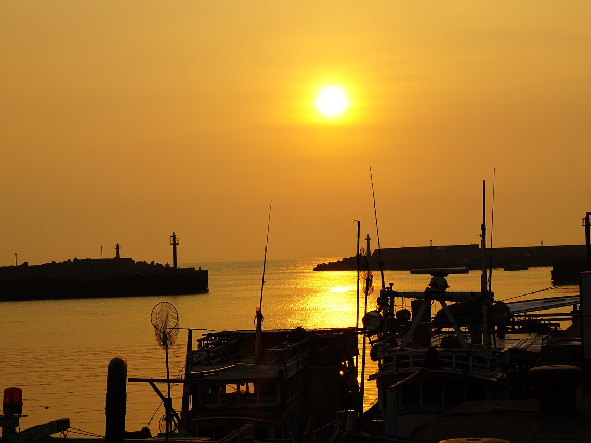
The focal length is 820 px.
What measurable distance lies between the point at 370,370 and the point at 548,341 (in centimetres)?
3235

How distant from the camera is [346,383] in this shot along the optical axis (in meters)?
31.9

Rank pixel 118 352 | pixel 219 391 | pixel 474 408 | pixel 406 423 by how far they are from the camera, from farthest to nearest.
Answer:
pixel 118 352, pixel 219 391, pixel 406 423, pixel 474 408

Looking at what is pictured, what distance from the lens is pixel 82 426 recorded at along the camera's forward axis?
137 feet

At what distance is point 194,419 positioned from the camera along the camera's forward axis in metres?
26.2

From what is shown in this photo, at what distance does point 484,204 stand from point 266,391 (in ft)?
34.4

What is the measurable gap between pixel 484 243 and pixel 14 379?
148 feet

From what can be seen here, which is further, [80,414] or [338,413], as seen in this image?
[80,414]

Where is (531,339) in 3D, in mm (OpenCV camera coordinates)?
(9695, 4849, 33685)

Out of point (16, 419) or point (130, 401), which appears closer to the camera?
point (16, 419)

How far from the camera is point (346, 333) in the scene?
35.2m

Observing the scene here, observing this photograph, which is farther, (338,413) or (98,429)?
(98,429)

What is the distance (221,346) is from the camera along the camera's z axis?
1218 inches

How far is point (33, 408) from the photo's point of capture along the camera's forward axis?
47.9m

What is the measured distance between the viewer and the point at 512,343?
32.7 m

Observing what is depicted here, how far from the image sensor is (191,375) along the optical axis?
86.5 feet

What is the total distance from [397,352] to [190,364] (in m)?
7.26

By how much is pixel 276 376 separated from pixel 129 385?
1102 inches

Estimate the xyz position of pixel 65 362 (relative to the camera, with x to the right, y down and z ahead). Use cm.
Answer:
(-2031, 1250, 7263)

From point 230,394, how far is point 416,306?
674 inches

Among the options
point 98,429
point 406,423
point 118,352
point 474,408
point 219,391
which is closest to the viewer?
point 474,408

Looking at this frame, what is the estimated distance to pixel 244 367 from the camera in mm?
26834

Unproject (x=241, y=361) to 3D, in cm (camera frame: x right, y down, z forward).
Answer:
(-207, 536, 3148)
